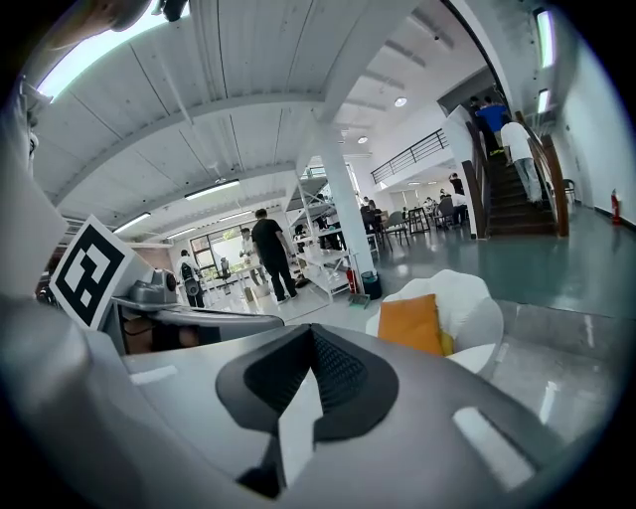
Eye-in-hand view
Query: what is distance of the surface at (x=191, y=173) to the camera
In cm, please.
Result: About 219.6 centimetres.
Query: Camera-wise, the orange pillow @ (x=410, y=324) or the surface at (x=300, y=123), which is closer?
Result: The orange pillow @ (x=410, y=324).
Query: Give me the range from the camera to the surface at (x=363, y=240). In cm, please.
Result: About 203.2 centimetres.
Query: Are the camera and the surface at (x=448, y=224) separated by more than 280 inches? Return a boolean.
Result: False
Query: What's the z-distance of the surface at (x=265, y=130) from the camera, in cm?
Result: About 196.3 centimetres.
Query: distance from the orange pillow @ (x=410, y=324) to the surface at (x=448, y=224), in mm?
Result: About 4012 millimetres.
